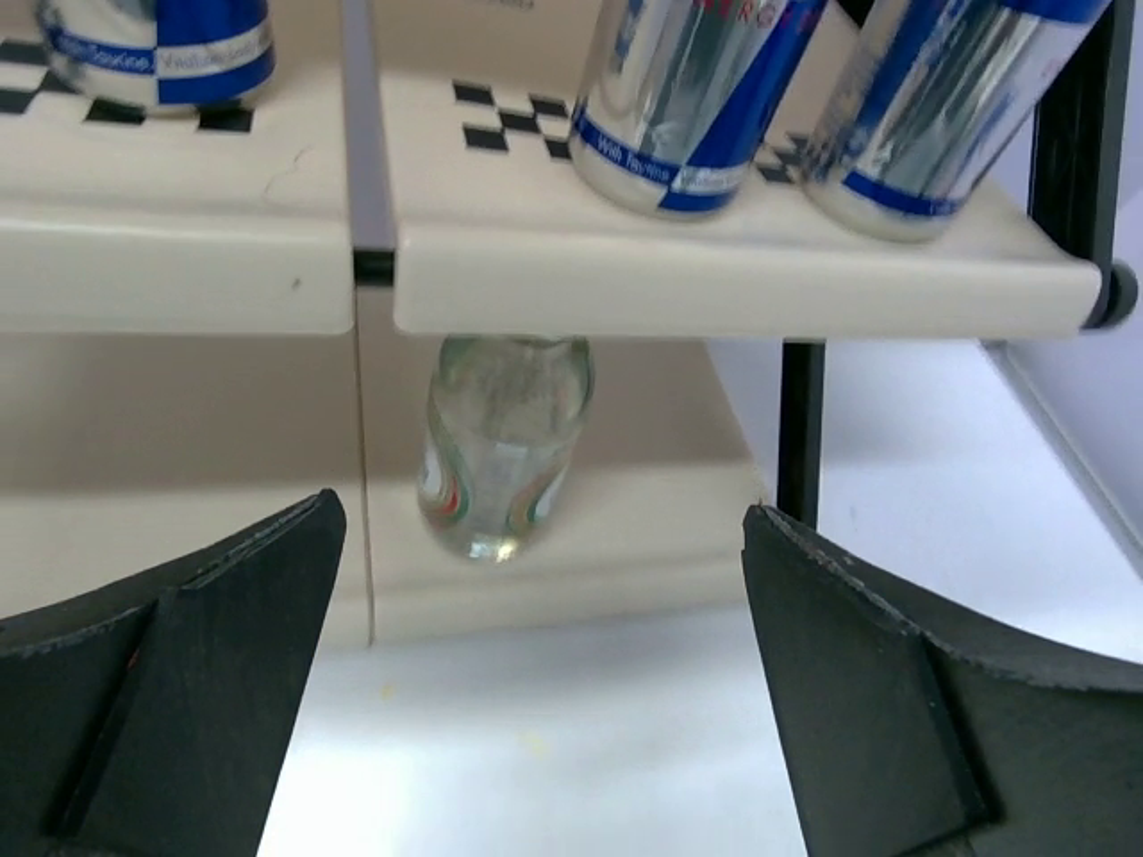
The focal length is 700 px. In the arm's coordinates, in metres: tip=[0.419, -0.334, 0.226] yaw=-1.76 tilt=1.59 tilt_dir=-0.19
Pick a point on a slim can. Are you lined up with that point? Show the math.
Slim can: at (152, 54)
Spot straight below the gripper: (428, 769)
Error right in the picture ≈ -0.104 m
Error up in the picture ≈ 0.086 m
Picture right, in the arm's axes = (cos(yaw), sin(yaw)) = (cos(-1.76), sin(-1.76)) = (-0.188, -0.982)
Picture up, in the arm's axes = (-sin(yaw), cos(yaw)) = (0.982, -0.188)
Move = error right × picture right + error up × picture up = -0.104 × (-0.188, -0.982) + 0.086 × (0.982, -0.188) = (0.104, 0.086) m
Target = tip + move = (0.419, -0.334) + (0.104, 0.086) = (0.523, -0.248) m
Distance to move = √(0.104² + 0.086²) = 0.135 m
Lined up (within 0.02 m)? 0.135 ≥ 0.02, so no
